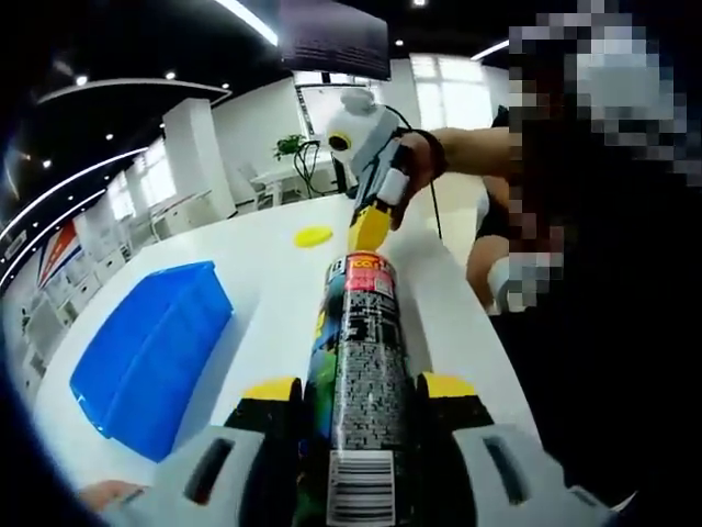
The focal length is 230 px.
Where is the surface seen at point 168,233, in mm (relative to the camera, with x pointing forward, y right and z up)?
(2085, -2322, 421)

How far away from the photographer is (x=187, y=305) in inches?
7.04

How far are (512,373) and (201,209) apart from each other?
13.783 feet

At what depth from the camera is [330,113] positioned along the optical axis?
0.739 m

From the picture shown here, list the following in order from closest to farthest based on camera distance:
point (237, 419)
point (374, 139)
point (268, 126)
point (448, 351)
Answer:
1. point (237, 419)
2. point (448, 351)
3. point (374, 139)
4. point (268, 126)

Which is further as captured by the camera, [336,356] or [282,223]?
[282,223]

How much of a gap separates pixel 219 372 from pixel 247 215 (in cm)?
59.1

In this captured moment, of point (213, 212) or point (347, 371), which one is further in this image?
point (213, 212)

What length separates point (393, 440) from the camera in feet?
0.227

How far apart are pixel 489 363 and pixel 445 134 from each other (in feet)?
0.917

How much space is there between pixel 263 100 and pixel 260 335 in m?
5.030

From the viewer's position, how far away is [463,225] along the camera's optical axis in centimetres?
209.3

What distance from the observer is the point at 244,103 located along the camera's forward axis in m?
3.437

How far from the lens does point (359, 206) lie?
0.732ft

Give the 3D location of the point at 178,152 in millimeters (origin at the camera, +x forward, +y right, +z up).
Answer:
(2916, -3380, 2166)

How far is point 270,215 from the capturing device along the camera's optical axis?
604 millimetres

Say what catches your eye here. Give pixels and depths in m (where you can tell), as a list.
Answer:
- chip can (360, 362): 0.100 m
- white table (274, 286): 0.303 m
- blue box (155, 351)
- lid (314, 235): 0.417 m

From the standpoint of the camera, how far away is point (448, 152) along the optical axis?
10.31 inches
